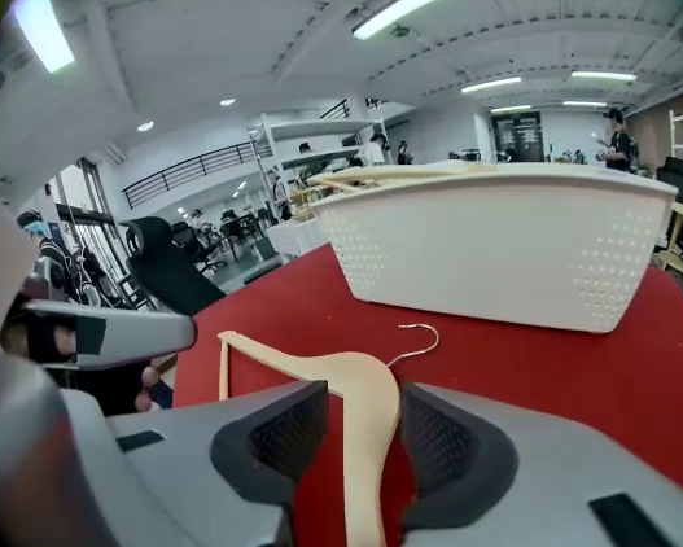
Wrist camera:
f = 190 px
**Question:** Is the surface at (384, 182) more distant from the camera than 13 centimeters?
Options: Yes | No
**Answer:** Yes

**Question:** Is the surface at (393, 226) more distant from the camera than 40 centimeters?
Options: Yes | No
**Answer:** No

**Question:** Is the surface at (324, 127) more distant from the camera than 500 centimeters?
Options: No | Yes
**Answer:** No

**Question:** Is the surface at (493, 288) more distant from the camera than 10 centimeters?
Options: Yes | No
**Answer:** Yes

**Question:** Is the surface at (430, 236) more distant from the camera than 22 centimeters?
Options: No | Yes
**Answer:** No

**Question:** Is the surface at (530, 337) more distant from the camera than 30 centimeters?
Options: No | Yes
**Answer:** No

